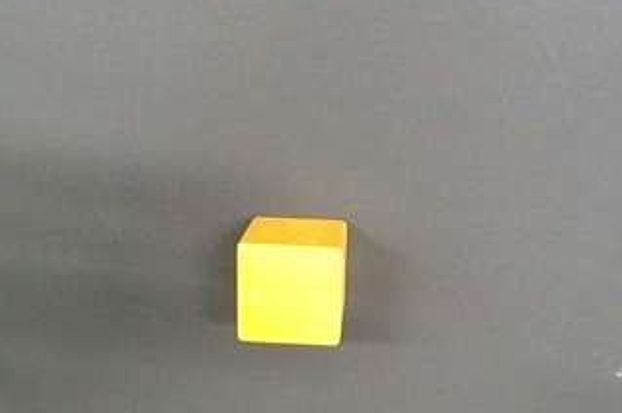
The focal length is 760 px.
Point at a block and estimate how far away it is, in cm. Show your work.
Pixel: (291, 281)
Edge pixels: (291, 217), (291, 345)
Span in pixels = 345 - 217 = 128 px
Physical span ≈ 6.6 cm
Depth = focal length · physical span / span in pixels = 760 · 6.6 / 128 = 39.2 cm
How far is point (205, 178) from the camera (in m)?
0.398
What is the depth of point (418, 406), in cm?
42.4
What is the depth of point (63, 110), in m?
0.393
